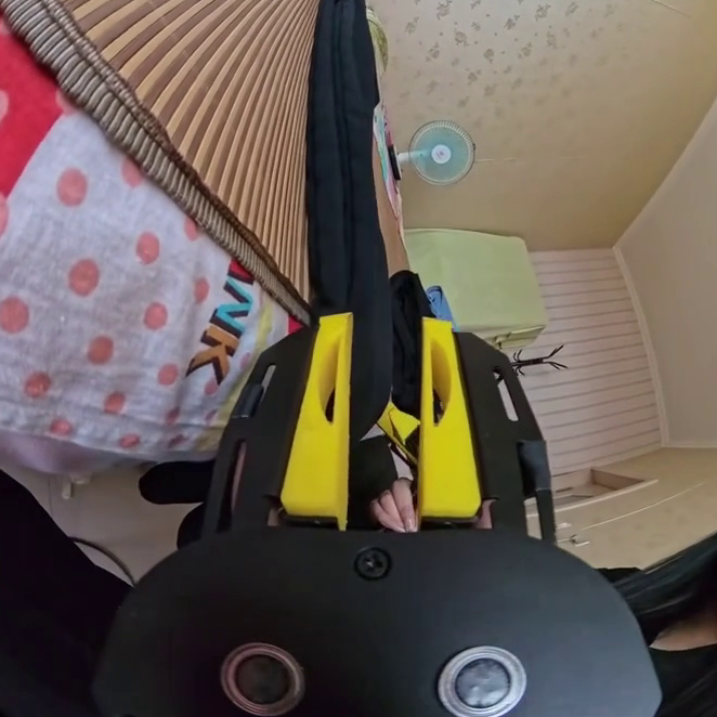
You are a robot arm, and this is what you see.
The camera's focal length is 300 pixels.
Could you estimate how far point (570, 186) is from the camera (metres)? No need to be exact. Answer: 1.97 m.
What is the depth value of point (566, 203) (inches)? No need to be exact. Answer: 85 in.
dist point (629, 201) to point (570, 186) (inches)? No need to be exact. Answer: 33 in.
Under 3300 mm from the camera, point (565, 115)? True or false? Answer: True.
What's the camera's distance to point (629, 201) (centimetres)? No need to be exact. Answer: 198 cm.
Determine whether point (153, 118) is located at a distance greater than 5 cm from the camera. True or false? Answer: True.
